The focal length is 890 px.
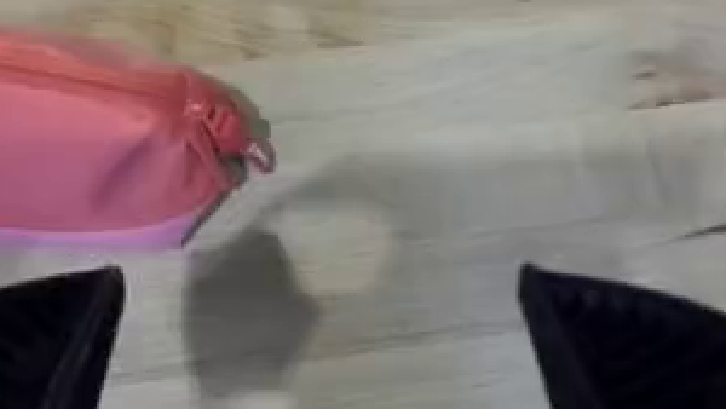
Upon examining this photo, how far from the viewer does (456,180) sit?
1.311 ft

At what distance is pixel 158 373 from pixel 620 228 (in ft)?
0.705

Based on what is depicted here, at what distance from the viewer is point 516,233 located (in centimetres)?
40.0

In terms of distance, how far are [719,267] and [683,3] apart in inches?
4.76

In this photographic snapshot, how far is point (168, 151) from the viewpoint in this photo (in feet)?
1.082

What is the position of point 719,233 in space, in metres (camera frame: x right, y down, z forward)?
(0.159, 0.013, 0.406)

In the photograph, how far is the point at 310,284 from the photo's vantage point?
0.391 m

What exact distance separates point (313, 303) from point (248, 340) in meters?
0.033

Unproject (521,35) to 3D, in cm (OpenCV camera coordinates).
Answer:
(7.1, -7.7, 40.7)

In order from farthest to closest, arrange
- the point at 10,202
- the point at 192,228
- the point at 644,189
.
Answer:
the point at 644,189 → the point at 192,228 → the point at 10,202

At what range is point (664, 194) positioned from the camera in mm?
406

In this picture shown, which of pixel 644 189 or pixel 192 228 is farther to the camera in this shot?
pixel 644 189

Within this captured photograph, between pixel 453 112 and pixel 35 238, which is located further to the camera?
pixel 453 112

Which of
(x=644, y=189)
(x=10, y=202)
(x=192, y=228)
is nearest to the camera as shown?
(x=10, y=202)

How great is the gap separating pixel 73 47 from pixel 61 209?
0.211 ft

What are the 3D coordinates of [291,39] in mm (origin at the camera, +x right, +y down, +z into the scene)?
(-33, -74, 399)

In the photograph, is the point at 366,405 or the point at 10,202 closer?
the point at 10,202

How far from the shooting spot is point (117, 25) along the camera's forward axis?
39.4 centimetres

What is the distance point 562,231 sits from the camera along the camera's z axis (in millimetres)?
401

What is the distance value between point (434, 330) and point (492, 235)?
49 millimetres

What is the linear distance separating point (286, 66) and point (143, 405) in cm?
16.3

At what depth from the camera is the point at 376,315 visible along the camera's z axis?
39.2cm

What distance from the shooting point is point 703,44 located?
413 millimetres
